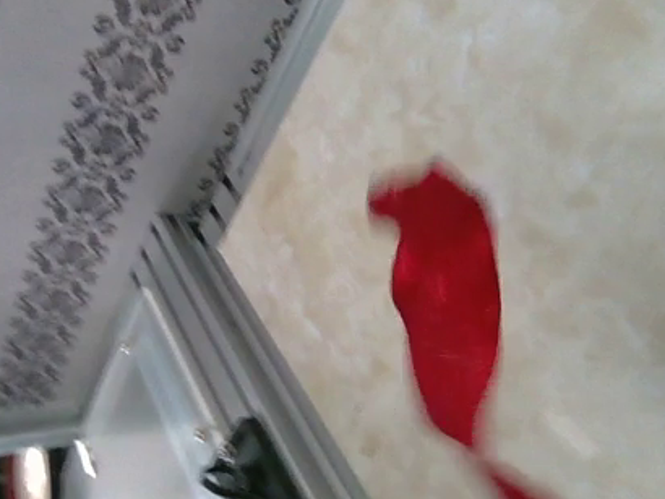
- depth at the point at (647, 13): 27.9 centimeters
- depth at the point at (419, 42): 36.5 centimeters
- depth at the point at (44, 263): 54.7 centimeters
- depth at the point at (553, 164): 30.3 centimeters
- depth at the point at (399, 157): 37.0 centimeters
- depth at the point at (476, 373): 32.6 centimeters
